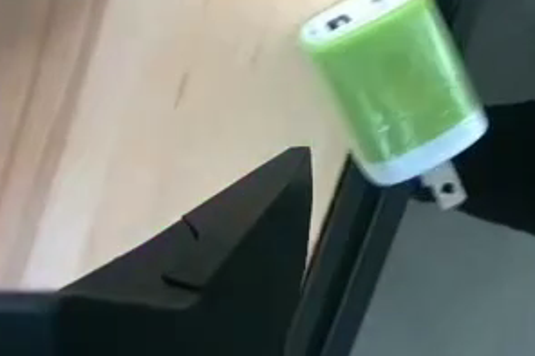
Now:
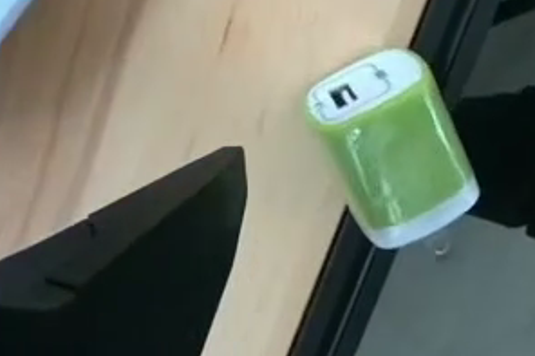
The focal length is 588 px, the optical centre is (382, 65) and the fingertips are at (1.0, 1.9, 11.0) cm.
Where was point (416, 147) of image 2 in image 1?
[416, 68]
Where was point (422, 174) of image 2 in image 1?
[422, 100]
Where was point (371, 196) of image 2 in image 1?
[368, 123]
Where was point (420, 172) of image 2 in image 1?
[420, 98]
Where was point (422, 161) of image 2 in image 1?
[422, 85]
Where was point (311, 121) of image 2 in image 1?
[305, 48]
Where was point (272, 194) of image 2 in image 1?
[267, 131]
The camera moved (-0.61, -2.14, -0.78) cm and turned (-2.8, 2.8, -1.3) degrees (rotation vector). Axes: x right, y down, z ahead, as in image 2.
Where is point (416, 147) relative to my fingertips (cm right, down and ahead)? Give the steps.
Same point in image 1: (416, 68)
Lens distortion: small
Without the rotation = (416, 68) rotated by (2.8, -2.8, 1.3) degrees = (387, 40)
Shift in y = 40 - 147 = -107 px
Pixels from centre = 40 - 65 = -25 px
Depth = (focal length * move down - pixels from centre * move ahead) / shift = (588 * (-2.14) - (-25) * (-0.78)) / (-107) = (-1258.32 - 19.5) / (-107) = -1277.82 / (-107) = 11.9 cm
Right of the camera = (x - centre x) * depth / focal length = (416 - 382) * 11.9 / 588 = 0.7 cm
Down from the camera = (y - centre y) * depth / focal length = (147 - 65) * 11.9 / 588 = 1.7 cm
Offset = (right, down, depth) - fingertips = (0.7, 1.7, 11.9) - (1.0, 1.9, 11.0) = (-0.3, -0.2, 0.9) cm
Between the fingers? maybe
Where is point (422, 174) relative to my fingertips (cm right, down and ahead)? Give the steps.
Same point in image 1: (422, 100)
Lens distortion: small
Without the rotation = (422, 100) rotated by (2.8, -2.8, 1.3) degrees = (393, 72)
Shift in y = 72 - 174 = -102 px
Pixels from centre = 72 - 65 = 7 px
Depth = (focal length * move down - pixels from centre * move ahead) / shift = (588 * (-2.14) - 7 * (-0.78)) / (-102) = (-1258.32 - (-5.46)) / (-102) = -1252.86 / (-102) = 12.3 cm
Right of the camera = (x - centre x) * depth / focal length = (422 - 382) * 12.3 / 588 = 0.8 cm
Down from the camera = (y - centre y) * depth / focal length = (174 - 65) * 12.3 / 588 = 2.3 cm
Offset = (right, down, depth) - fingertips = (0.8, 2.3, 12.3) - (1.0, 1.9, 11.0) = (-0.2, 0.4, 1.3) cm
Between the fingers? maybe
